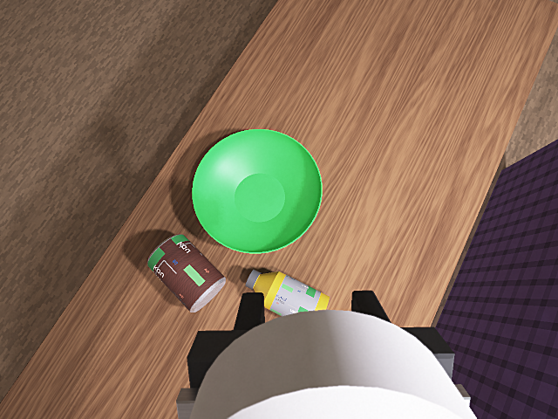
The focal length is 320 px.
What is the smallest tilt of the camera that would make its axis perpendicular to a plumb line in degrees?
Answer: 76
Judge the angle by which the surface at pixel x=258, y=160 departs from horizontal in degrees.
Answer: 30
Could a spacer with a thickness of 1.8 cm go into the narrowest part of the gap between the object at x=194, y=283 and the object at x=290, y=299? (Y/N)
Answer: Y
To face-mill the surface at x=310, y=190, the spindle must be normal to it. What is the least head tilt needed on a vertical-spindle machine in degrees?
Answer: 43
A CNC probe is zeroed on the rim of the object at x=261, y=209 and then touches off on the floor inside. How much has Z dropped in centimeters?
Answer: 5.3
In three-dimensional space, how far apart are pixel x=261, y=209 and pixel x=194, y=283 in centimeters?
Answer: 17.6
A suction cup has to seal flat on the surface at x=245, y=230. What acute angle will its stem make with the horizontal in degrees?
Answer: 60
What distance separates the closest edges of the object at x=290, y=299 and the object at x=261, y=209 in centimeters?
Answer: 2.8
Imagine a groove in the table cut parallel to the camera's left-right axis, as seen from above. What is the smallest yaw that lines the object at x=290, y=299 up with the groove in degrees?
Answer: 26
